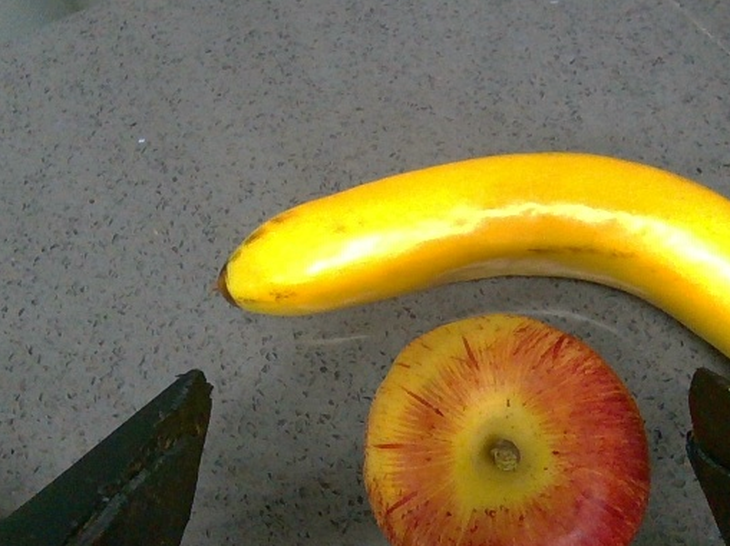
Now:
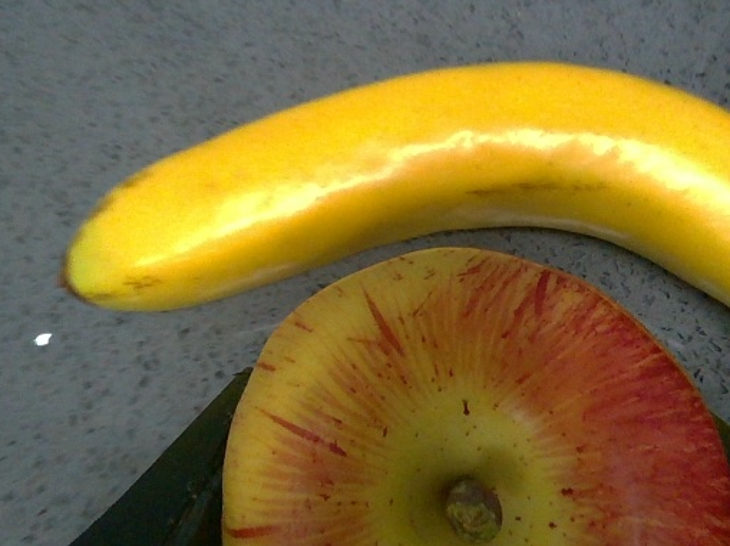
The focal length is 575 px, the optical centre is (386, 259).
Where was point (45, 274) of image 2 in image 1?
[193, 278]
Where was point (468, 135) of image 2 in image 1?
[534, 207]
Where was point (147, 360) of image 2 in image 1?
[268, 352]
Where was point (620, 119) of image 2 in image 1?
[651, 206]
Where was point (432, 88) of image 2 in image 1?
[509, 169]
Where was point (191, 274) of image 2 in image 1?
[317, 291]
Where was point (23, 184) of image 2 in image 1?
[178, 206]
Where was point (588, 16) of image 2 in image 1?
[638, 108]
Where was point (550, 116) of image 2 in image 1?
[597, 199]
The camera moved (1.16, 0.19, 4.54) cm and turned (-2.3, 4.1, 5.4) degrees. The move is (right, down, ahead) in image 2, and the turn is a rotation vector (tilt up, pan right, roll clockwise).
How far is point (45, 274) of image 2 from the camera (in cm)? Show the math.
Same point in image 1: (193, 278)
Lens distortion: small
Without the rotation = (193, 278) rotated by (2.3, -4.1, -5.4) degrees = (148, 276)
Disparity in x = 148 - 45 = 103 px
Pixels from centre = 148 - 386 = -238 px
Depth = (focal length · move right - pixels from centre · move ahead) / disparity = (575 · 1.16 - (-238) · 4.54) / 103 = (667 - (-1080.52)) / 103 = 1747.52 / 103 = 17.0 cm
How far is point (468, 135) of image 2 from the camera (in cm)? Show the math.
Same point in image 1: (534, 207)
Lens distortion: small
Without the rotation = (534, 207) rotated by (2.3, -4.1, -5.4) degrees = (485, 173)
Disparity in y = 173 - 135 = 38 px
Pixels from centre = 173 - 259 = -86 px
Depth = (focal length · move down - pixels from centre · move ahead) / disparity = (575 · 0.19 - (-86) · 4.54) / 38 = (109.25 - (-390.44)) / 38 = 499.69 / 38 = 13.1 cm
